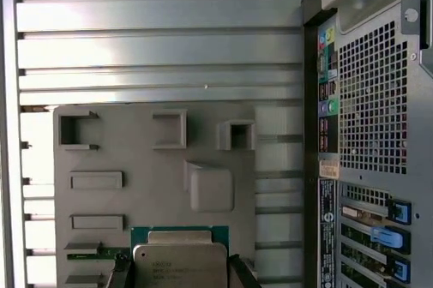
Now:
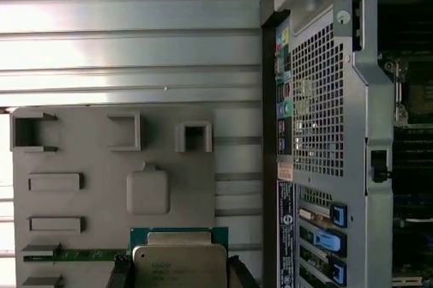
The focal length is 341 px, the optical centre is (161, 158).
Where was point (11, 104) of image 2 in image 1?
[51, 102]
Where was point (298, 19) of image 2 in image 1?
[346, 17]
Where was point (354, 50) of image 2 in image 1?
[421, 48]
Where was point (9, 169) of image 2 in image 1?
[48, 167]
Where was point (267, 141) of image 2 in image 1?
[309, 139]
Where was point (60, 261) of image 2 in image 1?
[103, 258]
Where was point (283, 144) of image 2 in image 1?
[326, 142]
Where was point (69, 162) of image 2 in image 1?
[110, 160]
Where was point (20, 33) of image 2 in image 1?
[60, 31]
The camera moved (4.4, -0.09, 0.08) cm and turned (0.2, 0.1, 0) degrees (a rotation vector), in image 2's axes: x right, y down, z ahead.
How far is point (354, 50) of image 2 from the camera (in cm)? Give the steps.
Same point in image 1: (421, 48)
Lens distortion: too large to triangulate
Estimated depth ≈ 21.8 cm
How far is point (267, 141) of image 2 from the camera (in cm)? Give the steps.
Same point in image 1: (309, 139)
Lens distortion: small
Without the rotation = (309, 139) rotated by (-0.2, -0.1, 0) degrees = (308, 140)
Disparity in x = 308 - 267 = 41 px
Pixels from centre = 308 - 161 = 147 px
Depth = (focal length · move right - pixels from centre · move ahead) / disparity = (341 · 4.4 - 147 · 0.08) / 41 = (1500.4 - 11.76) / 41 = 1488.64 / 41 = 36.3 cm
